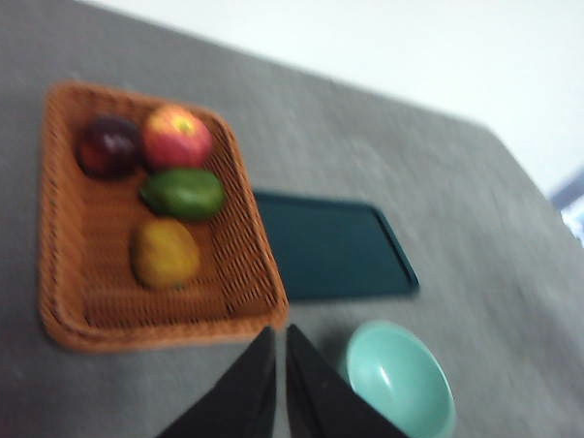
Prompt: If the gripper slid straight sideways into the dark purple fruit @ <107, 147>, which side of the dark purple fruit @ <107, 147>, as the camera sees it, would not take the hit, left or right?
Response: Left.

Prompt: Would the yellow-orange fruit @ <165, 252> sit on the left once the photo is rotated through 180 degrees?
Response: No.

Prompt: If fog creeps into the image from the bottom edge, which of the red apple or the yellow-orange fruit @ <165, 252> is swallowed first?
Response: The yellow-orange fruit.

